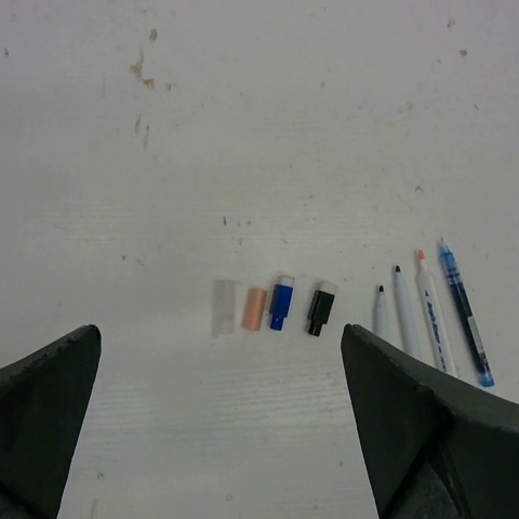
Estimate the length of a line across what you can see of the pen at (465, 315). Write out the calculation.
Real size ~ 12.0 cm
Edges: (441, 240), (488, 386)
Size in the image = sqrt((488 - 441)**2 + (386 - 240)**2) = 153 px
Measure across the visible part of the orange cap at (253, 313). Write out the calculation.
Real size ~ 3.1 cm
Edges: (250, 329), (258, 287)
Size in the image = sqrt((258 - 250)**2 + (329 - 287)**2) = 43 px
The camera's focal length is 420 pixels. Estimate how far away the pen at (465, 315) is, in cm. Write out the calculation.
Distance = focal length * real size / size in the image = 420 * 12.0 / 153 = 32.9 cm
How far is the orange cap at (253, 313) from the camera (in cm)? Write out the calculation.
Distance = focal length * real size / size in the image = 420 * 3.1 / 43 = 30.3 cm
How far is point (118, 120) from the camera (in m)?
0.31
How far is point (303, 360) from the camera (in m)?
0.32
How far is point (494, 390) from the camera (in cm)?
33.5
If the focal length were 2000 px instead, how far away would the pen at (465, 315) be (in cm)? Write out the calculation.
Distance = focal length * real size / size in the image = 2000 * 12.0 / 153 = 156.9 cm
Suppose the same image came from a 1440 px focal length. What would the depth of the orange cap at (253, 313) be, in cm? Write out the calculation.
Distance = focal length * real size / size in the image = 1440 * 3.1 / 43 = 103.8 cm
